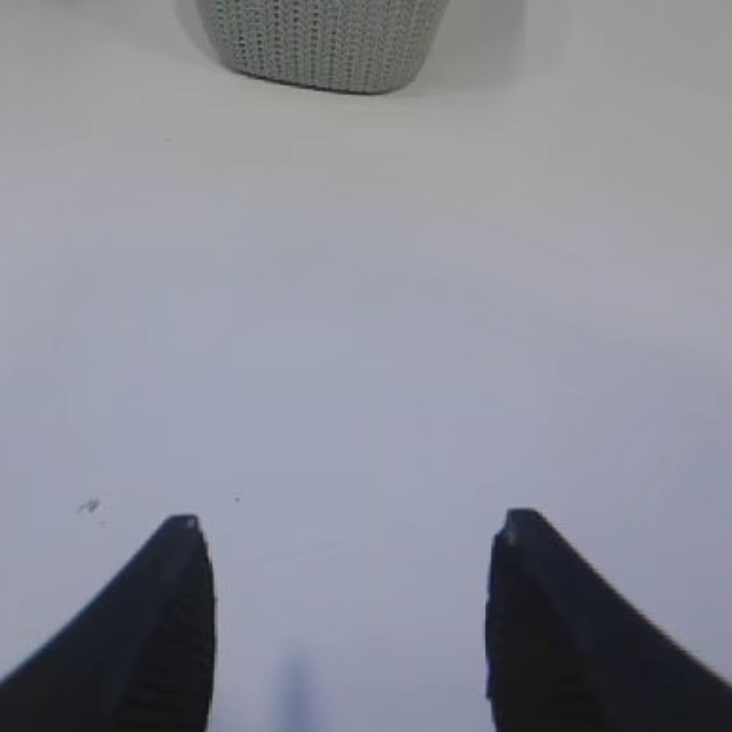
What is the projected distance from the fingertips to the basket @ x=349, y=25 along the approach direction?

0.420 metres

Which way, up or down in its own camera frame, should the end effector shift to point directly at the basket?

up

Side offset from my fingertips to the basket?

0.010 metres right

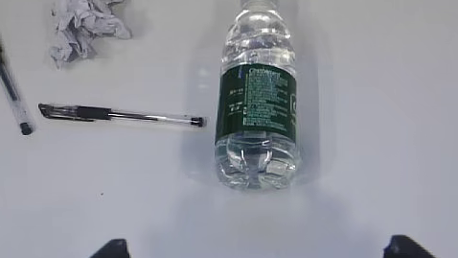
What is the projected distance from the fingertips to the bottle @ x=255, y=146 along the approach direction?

0.198 metres

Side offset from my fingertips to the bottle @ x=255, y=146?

0.004 metres right

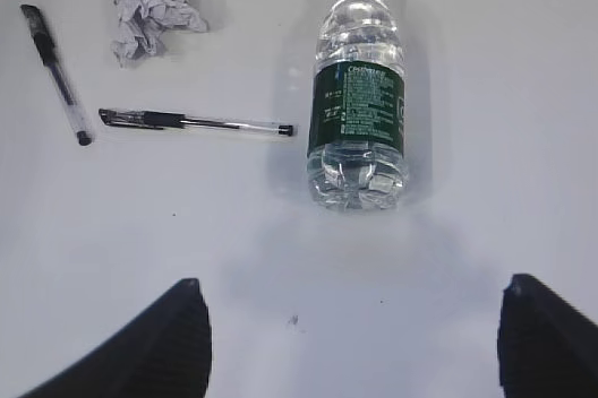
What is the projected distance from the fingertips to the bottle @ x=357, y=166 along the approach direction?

0.197 metres

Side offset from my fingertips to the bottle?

0.008 metres right

